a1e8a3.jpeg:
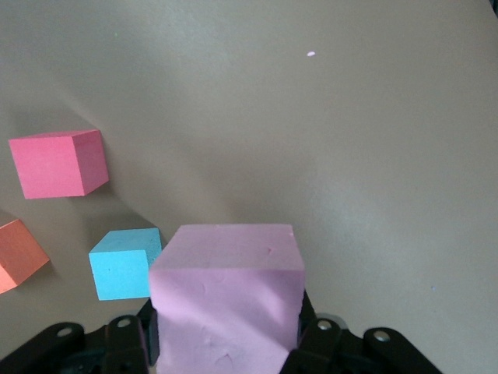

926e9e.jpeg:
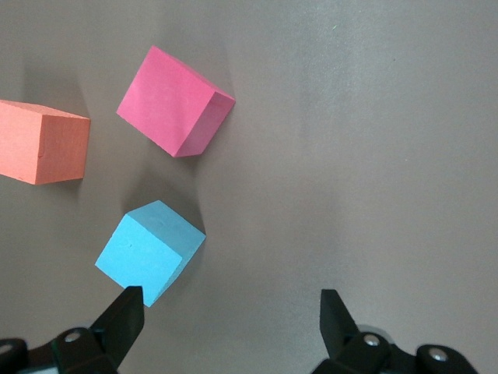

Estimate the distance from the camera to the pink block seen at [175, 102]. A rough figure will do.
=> 225 millimetres
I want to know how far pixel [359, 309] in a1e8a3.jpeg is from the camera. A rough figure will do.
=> 425 millimetres
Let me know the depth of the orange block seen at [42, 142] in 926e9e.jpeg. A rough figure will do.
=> 256 millimetres
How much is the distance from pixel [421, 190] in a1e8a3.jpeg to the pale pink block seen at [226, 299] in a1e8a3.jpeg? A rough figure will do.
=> 347 millimetres
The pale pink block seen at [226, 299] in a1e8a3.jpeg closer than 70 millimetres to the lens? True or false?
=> false
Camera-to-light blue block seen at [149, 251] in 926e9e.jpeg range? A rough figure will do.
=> 250 millimetres
